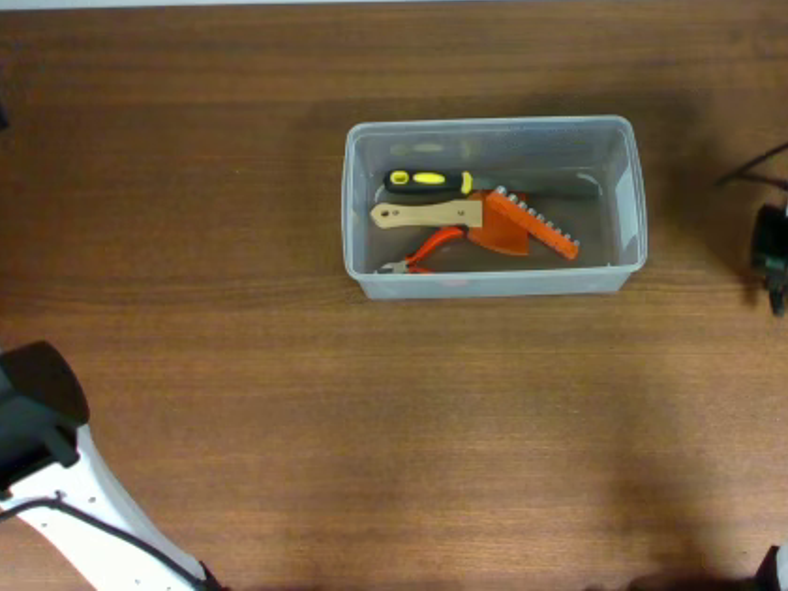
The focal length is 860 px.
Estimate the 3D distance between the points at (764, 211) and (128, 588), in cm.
66.6
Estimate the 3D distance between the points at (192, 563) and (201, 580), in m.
0.016
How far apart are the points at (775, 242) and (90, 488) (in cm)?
64.6
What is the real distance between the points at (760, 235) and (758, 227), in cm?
0.9
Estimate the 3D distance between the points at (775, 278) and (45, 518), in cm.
67.6
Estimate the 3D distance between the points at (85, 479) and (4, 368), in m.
0.133
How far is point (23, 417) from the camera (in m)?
0.506
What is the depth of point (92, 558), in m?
0.601
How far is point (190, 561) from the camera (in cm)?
69.0
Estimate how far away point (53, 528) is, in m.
0.580
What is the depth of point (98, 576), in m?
0.612
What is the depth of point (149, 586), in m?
0.633
